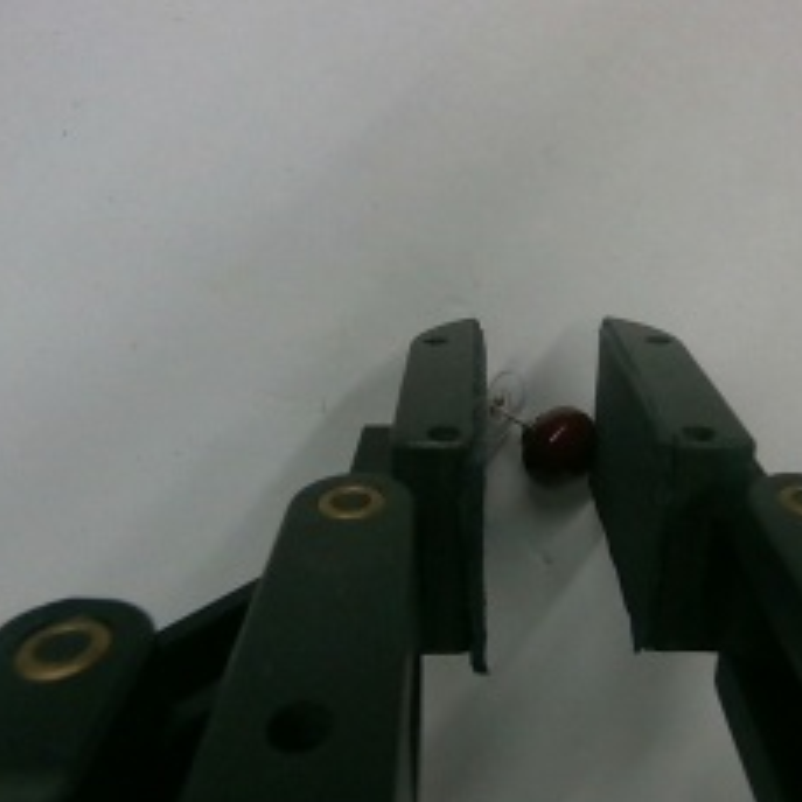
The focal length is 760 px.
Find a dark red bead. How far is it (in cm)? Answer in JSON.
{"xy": [562, 432], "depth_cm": 10.4}
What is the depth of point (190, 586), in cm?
10.8
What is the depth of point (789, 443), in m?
0.113
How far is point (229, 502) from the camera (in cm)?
11.0
